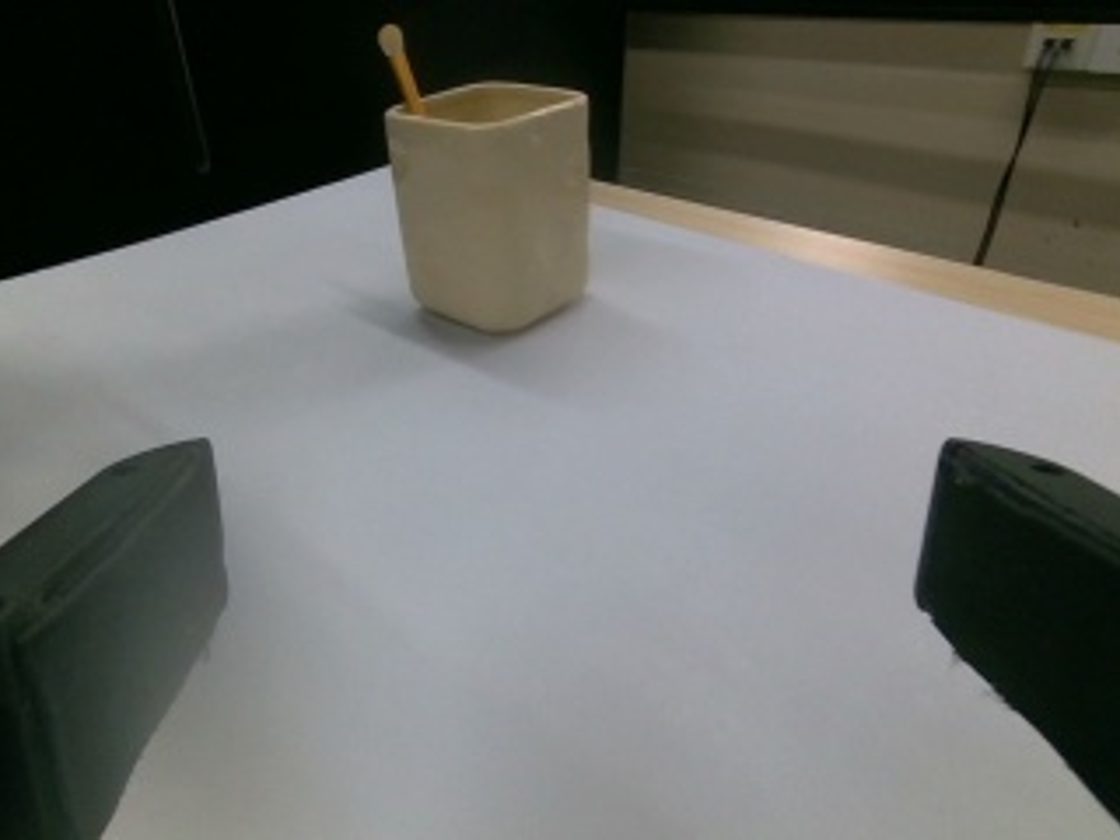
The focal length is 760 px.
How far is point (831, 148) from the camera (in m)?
1.433
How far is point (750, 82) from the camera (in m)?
1.480
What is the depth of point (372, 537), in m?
0.282
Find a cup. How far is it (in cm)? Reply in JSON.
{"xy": [491, 159], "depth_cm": 34.6}
